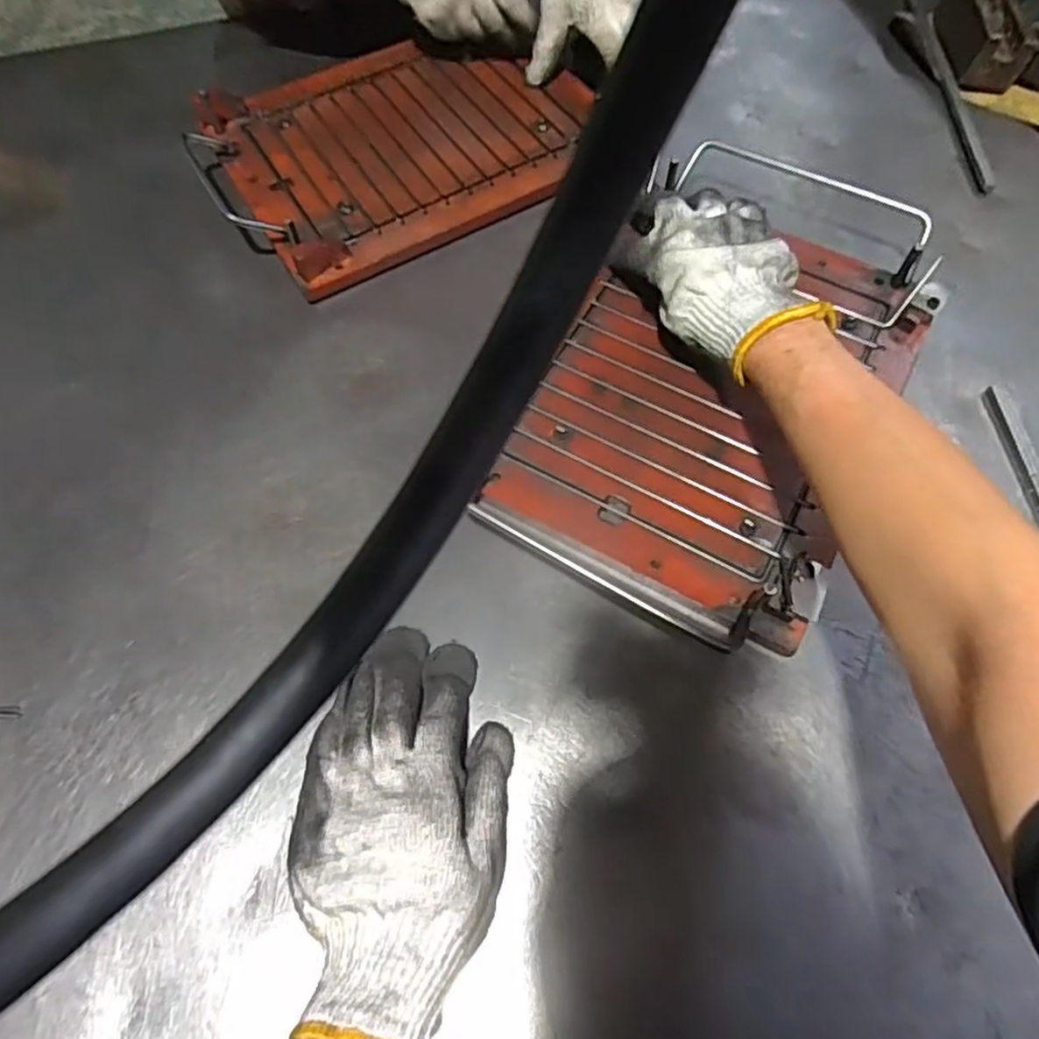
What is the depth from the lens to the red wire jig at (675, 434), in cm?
45.2
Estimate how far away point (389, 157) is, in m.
0.553
